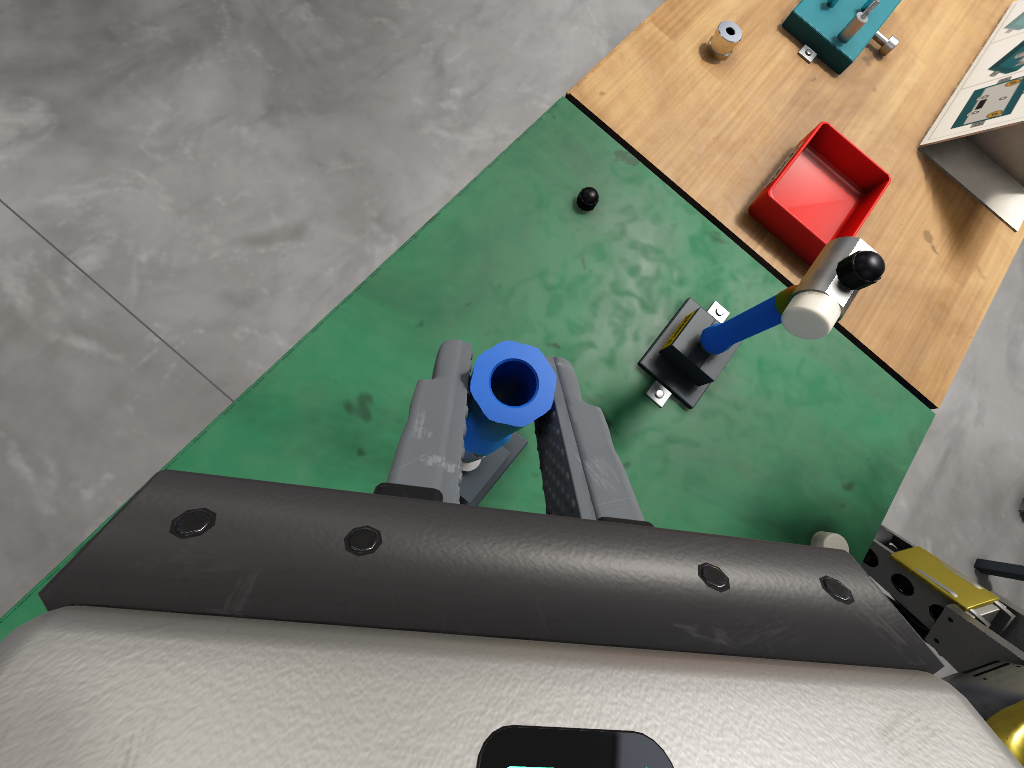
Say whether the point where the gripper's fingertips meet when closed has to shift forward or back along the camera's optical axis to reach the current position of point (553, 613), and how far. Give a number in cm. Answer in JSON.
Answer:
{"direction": "back", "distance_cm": 9.9}

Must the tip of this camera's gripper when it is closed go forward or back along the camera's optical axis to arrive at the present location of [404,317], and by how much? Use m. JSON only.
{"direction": "forward", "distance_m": 0.302}

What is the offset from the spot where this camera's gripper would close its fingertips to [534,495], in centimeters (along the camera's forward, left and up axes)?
(28.7, -2.6, -11.8)

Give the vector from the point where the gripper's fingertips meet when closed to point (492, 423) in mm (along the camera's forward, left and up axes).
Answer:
(-31, 2, -15)

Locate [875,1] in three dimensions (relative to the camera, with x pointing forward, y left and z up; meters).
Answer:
(0.571, -0.484, 0.509)

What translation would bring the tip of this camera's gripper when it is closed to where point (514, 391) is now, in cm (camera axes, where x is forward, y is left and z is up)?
(-0.1, -0.4, -0.7)

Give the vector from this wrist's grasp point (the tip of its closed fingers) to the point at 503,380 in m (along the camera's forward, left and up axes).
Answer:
(-0.005, 0.000, -0.003)

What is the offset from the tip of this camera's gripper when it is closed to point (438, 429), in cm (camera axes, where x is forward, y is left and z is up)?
(-5.3, 1.4, -1.4)

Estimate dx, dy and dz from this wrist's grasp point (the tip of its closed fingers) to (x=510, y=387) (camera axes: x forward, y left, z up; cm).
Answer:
(0.0, -0.3, -0.5)

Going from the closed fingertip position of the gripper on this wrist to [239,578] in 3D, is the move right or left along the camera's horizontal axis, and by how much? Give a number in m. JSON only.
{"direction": "left", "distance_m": 0.028}

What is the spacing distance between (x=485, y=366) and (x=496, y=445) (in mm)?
88

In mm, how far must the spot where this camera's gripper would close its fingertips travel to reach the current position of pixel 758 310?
319

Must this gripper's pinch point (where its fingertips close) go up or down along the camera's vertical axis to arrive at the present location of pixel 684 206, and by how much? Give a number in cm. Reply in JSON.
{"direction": "up", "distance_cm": 22.1}

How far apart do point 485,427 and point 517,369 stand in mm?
21

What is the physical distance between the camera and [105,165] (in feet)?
4.00

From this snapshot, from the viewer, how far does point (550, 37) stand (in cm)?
157.8

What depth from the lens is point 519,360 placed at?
0.12m

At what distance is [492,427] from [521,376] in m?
0.02

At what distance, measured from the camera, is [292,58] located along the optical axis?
1385 mm

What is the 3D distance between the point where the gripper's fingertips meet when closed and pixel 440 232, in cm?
37.6
